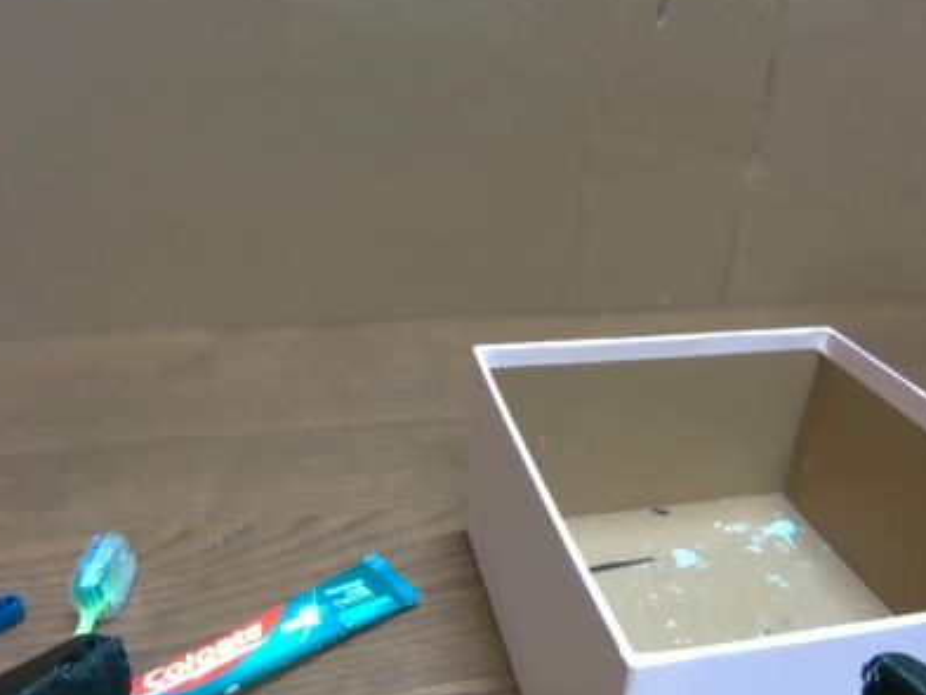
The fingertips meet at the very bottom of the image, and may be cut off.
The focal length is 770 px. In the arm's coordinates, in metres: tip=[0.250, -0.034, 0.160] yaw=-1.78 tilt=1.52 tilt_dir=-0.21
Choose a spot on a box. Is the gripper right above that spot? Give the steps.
Box: at (646, 432)
Where the gripper would land: below the picture
Offset right in the picture ~ 0.087 m
Offset up in the picture ~ 0.269 m
Picture right, in the arm's axes = (cos(yaw), sin(yaw)) = (cos(-1.78), sin(-1.78)) = (-0.208, -0.978)
Picture up, in the arm's axes = (-sin(yaw), cos(yaw)) = (0.978, -0.208)
Move = offset right * picture right + offset up * picture up = 0.087 * (-0.208, -0.978) + 0.269 * (0.978, -0.208) = (0.245, -0.141) m
Target = tip + move = (0.250, -0.034) + (0.245, -0.141) = (0.495, -0.175) m
Distance to move = sqrt(0.245**2 + (-0.141)**2) = 0.283 m
Lined up (within 0.02 m)? 0.283 >= 0.02, so no
